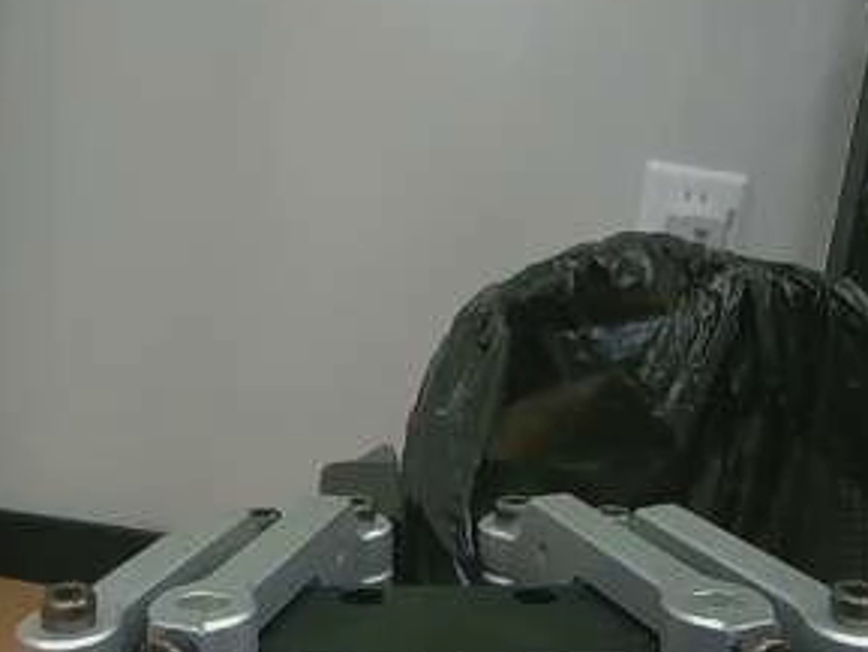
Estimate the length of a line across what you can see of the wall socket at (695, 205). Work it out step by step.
True size ~ 8.3 cm
Opposite edges: (640, 197), (741, 212)
Apparent size = sqrt((741 - 640)**2 + (212 - 197)**2) = 102 px
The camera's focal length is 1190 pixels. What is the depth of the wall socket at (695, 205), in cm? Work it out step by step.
Depth = focal length * true size / apparent size = 1190 * 8.3 / 102 = 96.8 cm
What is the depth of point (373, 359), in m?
0.983
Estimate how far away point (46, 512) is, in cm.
100.3
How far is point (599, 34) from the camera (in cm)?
94.8
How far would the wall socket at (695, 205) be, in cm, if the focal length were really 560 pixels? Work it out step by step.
Depth = focal length * true size / apparent size = 560 * 8.3 / 102 = 45.6 cm
